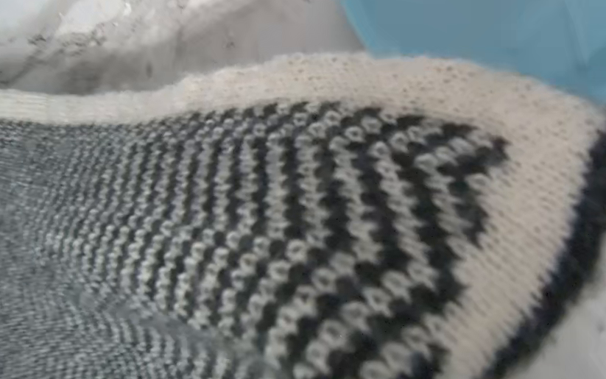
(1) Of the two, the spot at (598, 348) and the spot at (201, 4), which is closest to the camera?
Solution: spot at (598, 348)
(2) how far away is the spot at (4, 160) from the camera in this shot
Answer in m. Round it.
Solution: 0.25
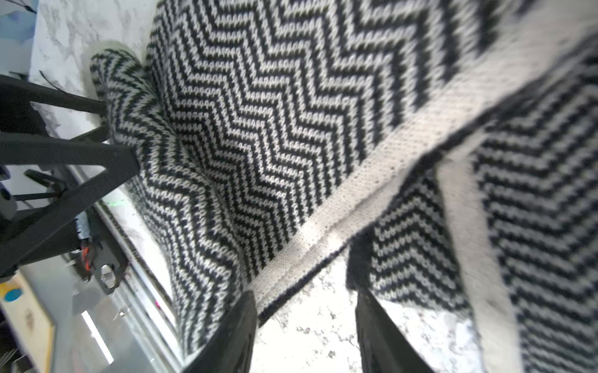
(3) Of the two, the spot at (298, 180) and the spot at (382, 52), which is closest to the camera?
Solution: spot at (382, 52)
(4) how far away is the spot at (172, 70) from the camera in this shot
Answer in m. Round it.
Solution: 0.17
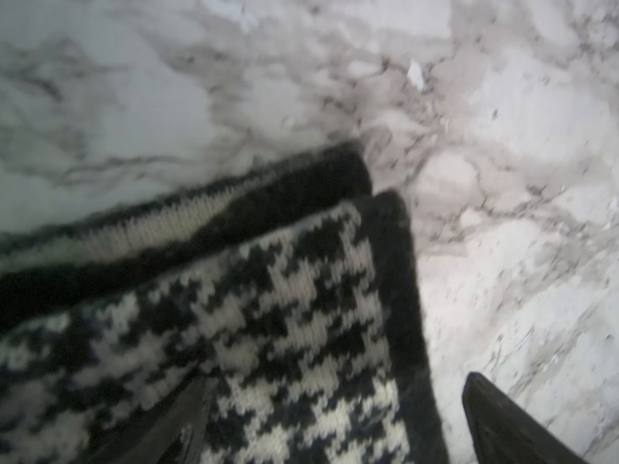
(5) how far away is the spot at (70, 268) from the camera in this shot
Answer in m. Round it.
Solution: 0.09
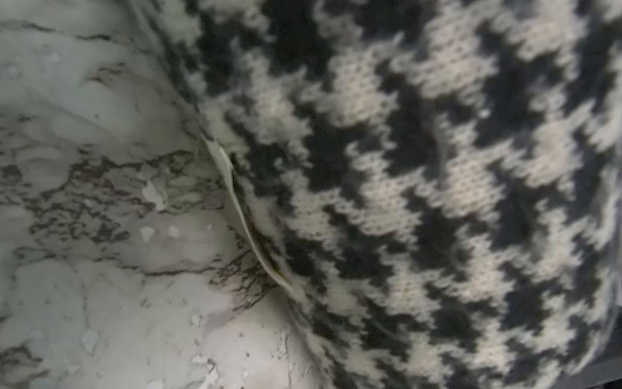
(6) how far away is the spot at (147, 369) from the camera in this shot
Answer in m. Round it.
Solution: 0.12
